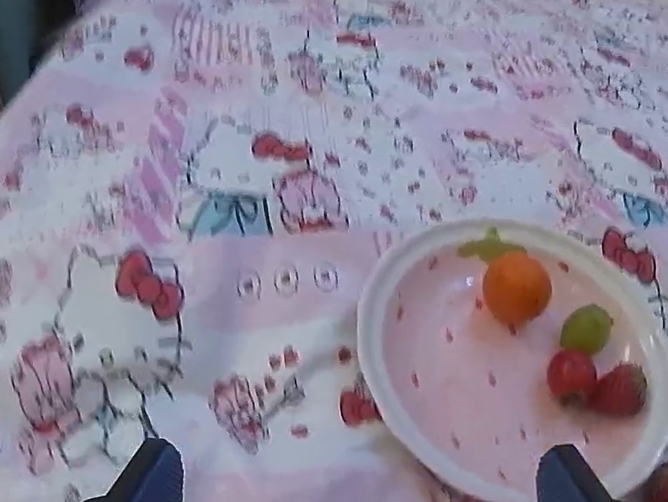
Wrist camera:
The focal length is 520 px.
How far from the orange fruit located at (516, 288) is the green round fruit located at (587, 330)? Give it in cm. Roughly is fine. Straight line: 5 centimetres.
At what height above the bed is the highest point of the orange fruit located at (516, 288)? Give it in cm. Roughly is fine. Its top is 2 centimetres up.
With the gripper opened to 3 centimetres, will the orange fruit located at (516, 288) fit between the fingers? Nope.
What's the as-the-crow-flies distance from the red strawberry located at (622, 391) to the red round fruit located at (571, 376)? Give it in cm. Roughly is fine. Straight line: 3 centimetres.
